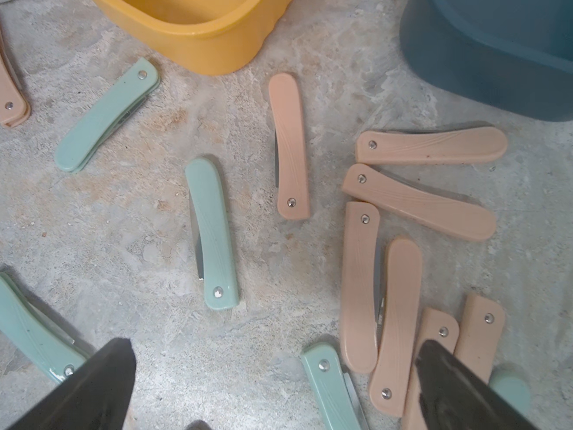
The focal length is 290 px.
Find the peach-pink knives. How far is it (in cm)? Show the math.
Location: (395, 314)
Edges: (383, 325), (415, 329)
Size in the image = sqrt((415 - 383)**2 + (329 - 325)**2) = 32 px
True size ~ 2.0 cm
Depth = focal length * true size / size in the image = 290 * 2.0 / 32 = 18.1 cm
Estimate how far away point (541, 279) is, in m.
0.193
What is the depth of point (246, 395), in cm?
19.1
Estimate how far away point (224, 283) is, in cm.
19.4
